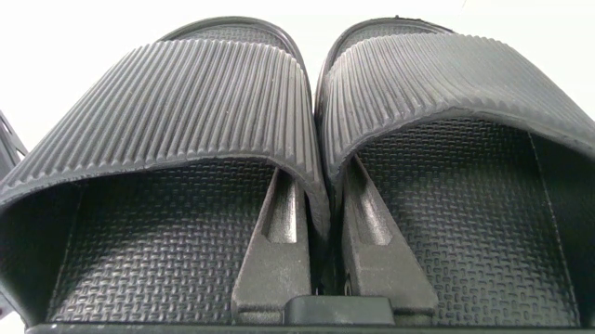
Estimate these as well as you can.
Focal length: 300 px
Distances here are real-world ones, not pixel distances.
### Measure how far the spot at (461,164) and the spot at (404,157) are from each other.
~0.023 m

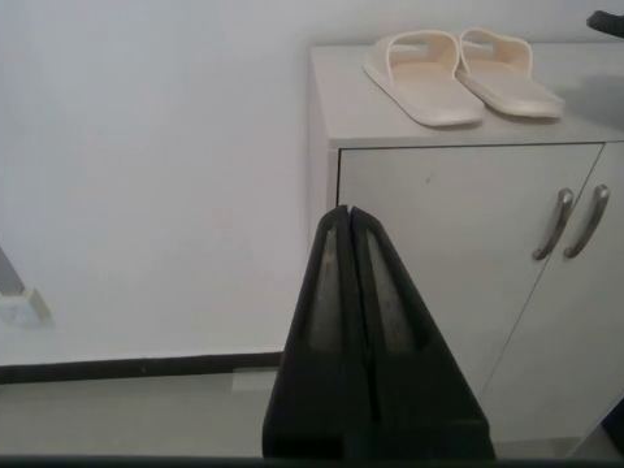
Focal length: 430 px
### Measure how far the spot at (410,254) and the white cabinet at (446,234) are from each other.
~0.037 m

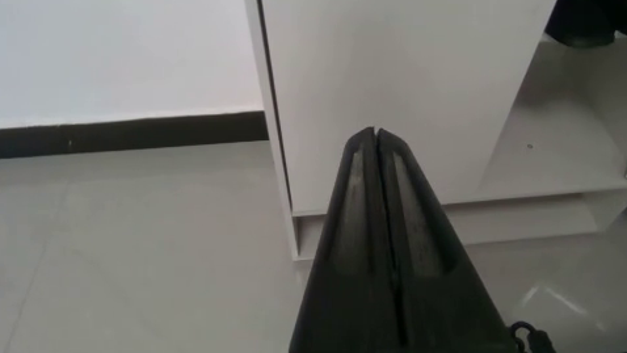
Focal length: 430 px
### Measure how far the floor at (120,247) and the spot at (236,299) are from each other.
~0.180 m

